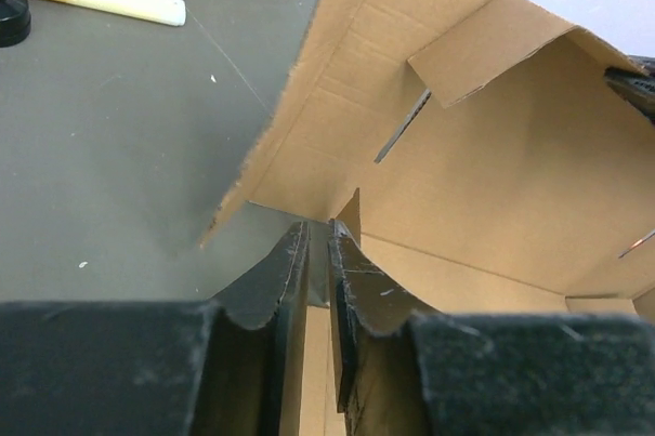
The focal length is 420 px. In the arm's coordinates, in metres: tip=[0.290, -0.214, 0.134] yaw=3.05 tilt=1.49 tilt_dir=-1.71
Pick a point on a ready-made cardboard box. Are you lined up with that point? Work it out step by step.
Ready-made cardboard box: pixel (505, 203)
Going straight down, the gripper lands at: (217, 316)
Error right in the image ≈ 0.175 m
Error up in the image ≈ 0.086 m
Image right, in the arm's axes = (cos(yaw), sin(yaw)) = (cos(3.05), sin(3.05)) = (-0.996, 0.091)
Image up, in the arm's axes = (-sin(yaw), cos(yaw)) = (-0.091, -0.996)
Move = error right · image right + error up · image up = 0.175 · (-0.996, 0.091) + 0.086 · (-0.091, -0.996) = (-0.182, -0.070) m
Target = tip + move = (0.290, -0.214) + (-0.182, -0.070) = (0.108, -0.284) m
Length of the move = √((-0.182)² + (-0.070)²) = 0.195 m
Lined up (within 0.02 m)? 0.195 ≥ 0.02, so no
